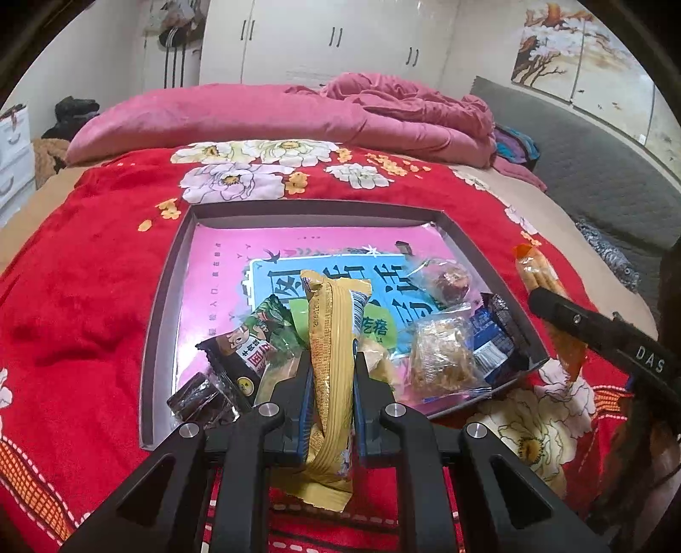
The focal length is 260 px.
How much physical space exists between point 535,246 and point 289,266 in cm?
42.1

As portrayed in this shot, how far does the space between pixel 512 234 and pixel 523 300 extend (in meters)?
0.169

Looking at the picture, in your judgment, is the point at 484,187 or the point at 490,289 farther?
the point at 484,187

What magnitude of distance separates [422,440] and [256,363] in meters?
0.099

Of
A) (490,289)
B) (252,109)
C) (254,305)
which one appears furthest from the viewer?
(252,109)

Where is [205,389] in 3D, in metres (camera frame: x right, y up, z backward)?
(-0.068, -0.051, -0.119)

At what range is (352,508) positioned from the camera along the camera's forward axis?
0.109 m

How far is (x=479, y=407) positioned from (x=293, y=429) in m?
0.163

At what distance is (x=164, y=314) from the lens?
15.4cm

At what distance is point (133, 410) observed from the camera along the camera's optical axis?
0.387 feet

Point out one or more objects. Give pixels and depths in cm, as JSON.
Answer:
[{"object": "tray", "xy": [166, 272], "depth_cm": 16.7}, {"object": "yellow wafer pack", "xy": [330, 340], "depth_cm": 10.2}]

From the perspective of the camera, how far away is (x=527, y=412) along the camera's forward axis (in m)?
0.164

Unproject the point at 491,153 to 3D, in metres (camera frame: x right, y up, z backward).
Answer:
(0.697, 0.619, -0.906)

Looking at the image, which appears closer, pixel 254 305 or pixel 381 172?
pixel 254 305

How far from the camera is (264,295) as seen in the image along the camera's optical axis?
0.666ft

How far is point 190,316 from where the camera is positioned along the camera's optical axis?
0.174 m

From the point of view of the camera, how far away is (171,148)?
38.1 cm

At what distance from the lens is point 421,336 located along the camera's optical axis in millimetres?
163
